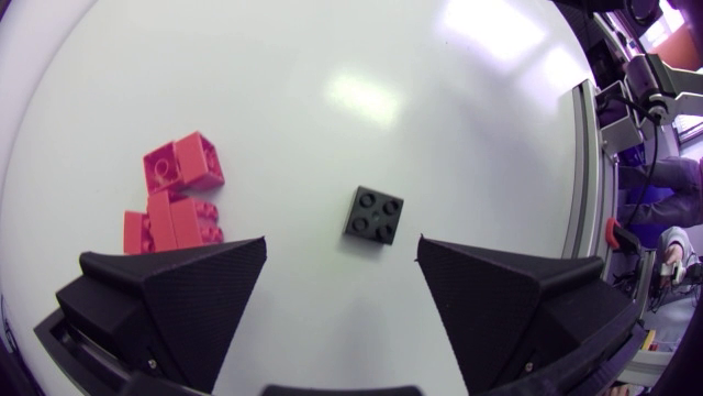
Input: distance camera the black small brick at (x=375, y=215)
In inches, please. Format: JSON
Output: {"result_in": 6.0}
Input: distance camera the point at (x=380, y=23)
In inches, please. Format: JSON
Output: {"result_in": 8.3}
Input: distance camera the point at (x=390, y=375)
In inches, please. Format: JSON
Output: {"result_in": 5.8}
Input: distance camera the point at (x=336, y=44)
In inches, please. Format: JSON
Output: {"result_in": 7.9}
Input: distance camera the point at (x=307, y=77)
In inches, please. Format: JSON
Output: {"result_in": 7.5}
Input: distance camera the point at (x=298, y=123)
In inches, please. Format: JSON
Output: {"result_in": 7.1}
